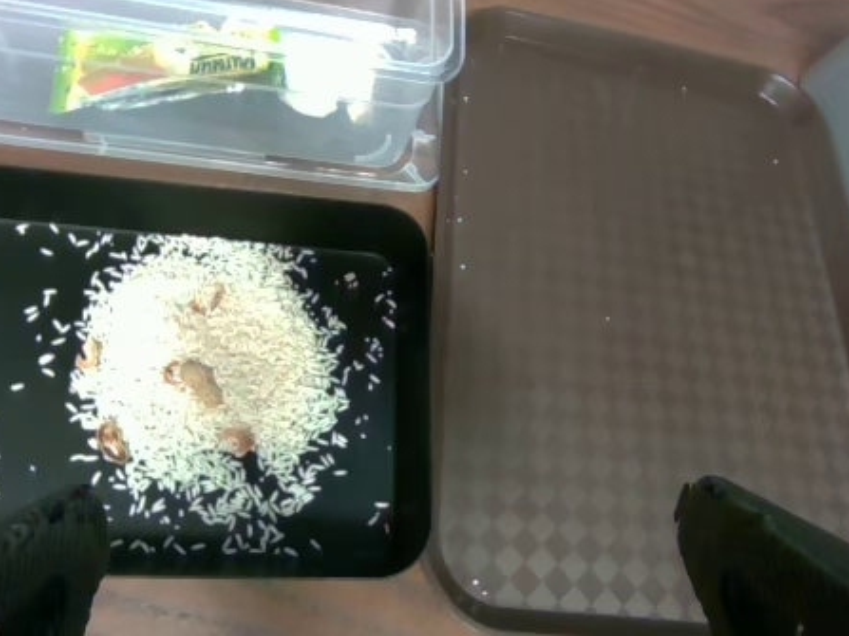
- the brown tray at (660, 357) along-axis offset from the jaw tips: 9.9 inches
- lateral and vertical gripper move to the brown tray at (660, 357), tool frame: Right by 6.5 inches, then down by 5.0 inches
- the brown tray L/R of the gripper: Right
